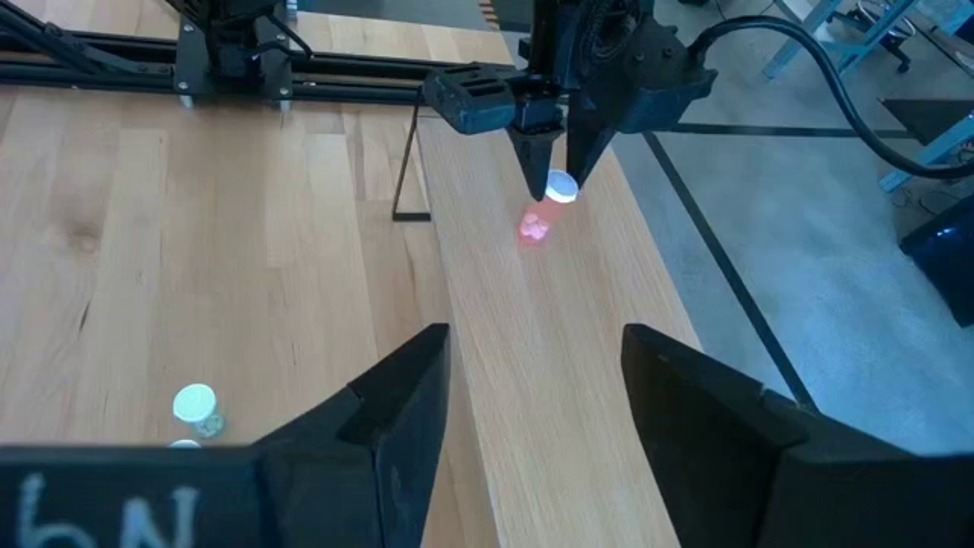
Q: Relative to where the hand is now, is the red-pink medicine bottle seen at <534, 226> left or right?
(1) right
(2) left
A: 1
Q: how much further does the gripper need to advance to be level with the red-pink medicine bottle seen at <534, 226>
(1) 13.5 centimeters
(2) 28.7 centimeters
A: 2
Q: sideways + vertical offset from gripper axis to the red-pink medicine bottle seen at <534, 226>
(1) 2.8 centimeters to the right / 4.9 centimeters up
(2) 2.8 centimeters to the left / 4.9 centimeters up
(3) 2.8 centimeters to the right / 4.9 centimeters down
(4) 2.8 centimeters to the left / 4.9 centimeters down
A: 3
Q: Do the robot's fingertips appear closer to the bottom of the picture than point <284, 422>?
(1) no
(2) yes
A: 1
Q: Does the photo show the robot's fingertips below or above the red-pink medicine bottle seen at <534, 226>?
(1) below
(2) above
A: 1
